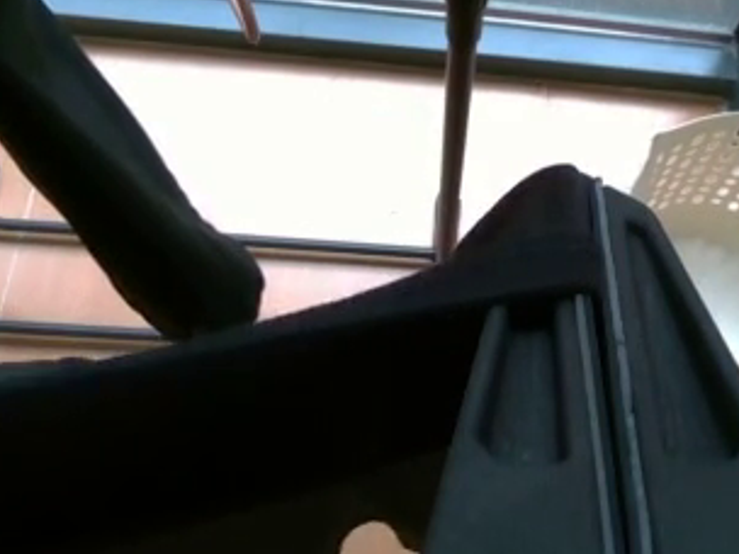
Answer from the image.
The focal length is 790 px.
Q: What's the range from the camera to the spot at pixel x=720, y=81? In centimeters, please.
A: 135.3
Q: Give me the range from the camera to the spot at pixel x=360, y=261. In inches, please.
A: 53.1
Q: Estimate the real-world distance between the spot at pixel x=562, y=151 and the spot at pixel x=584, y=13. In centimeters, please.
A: 25.7
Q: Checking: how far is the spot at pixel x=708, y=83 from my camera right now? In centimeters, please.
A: 136.8
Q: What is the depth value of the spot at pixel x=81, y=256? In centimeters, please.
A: 138.0
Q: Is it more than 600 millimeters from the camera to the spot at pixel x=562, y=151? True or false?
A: True.
